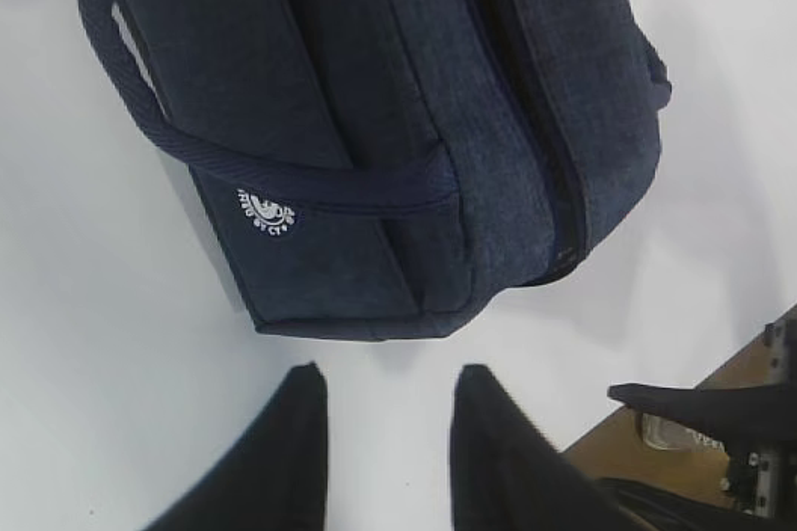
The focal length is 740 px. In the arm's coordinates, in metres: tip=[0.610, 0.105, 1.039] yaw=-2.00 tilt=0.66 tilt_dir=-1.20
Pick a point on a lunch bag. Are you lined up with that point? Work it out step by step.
Lunch bag: pixel (393, 97)
Where the gripper would land if it went straight down: (115, 337)
Offset right in the image ≈ 0.051 m
Offset up in the image ≈ 0.085 m
Image right, in the arm's axes = (cos(yaw), sin(yaw)) = (cos(-2.00), sin(-2.00)) = (-0.416, -0.909)
Image up, in the arm's axes = (-sin(yaw), cos(yaw)) = (0.909, -0.416)
Move = offset right · image right + offset up · image up = 0.051 · (-0.416, -0.909) + 0.085 · (0.909, -0.416) = (0.056, -0.082) m
Goal = tip + move = (0.610, 0.105) + (0.056, -0.082) = (0.666, 0.023) m
Length of the move = √(0.056² + (-0.082)²) = 0.099 m
Lined up (within 0.02 m)? 0.099 ≥ 0.02, so no
